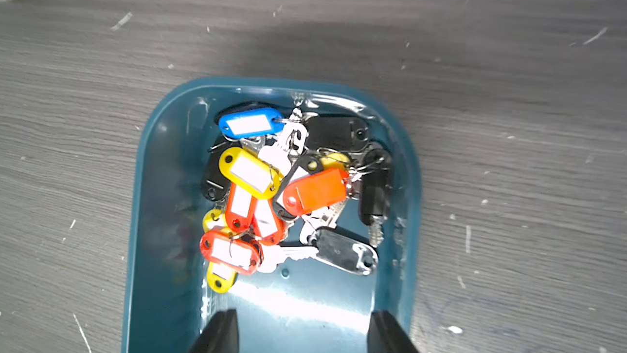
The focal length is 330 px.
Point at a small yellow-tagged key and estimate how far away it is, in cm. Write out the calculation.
Position in the image: (242, 168)
Endpoints: (222, 155), (277, 191)
Span in pixels = √((277 - 222)² + (191 - 155)²) = 66 px
Physical span ≈ 4.6 cm
Distance from the camera = focal length · physical span / span in pixels = 330 · 4.6 / 66 = 23.0 cm
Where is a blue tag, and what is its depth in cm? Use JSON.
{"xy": [249, 123], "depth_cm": 21.6}
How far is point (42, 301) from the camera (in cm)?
31.6
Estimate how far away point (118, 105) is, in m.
0.288
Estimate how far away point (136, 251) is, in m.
0.189
